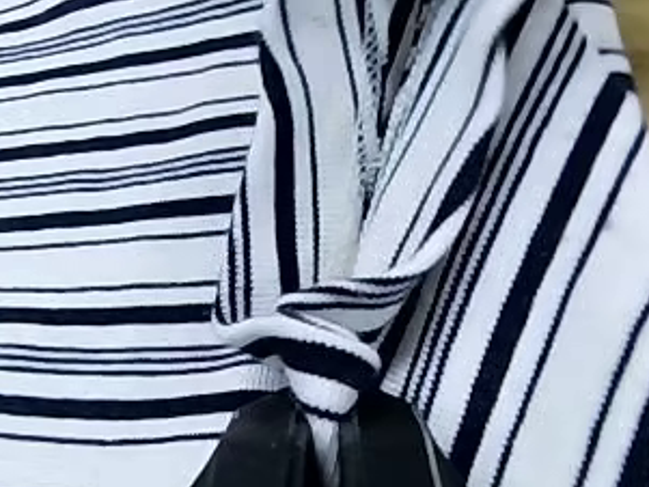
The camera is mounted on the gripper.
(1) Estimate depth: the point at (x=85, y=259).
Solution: 13cm
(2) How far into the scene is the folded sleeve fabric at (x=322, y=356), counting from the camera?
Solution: 9cm
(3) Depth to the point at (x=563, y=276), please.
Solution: 9cm
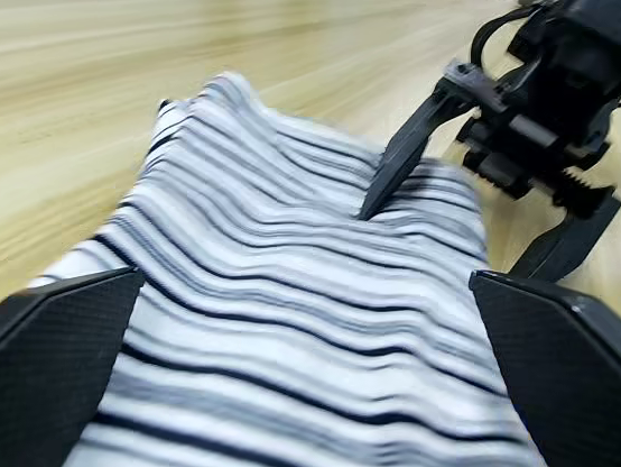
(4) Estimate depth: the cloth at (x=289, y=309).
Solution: 13cm
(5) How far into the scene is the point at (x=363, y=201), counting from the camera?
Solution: 19cm
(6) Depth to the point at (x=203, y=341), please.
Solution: 12cm
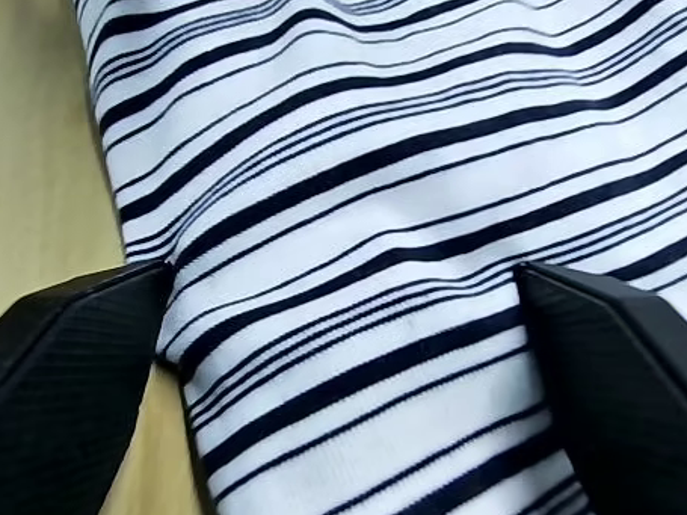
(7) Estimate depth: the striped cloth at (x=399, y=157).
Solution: 10cm
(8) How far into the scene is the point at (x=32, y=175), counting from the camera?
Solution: 12cm
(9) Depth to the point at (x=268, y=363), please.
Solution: 9cm
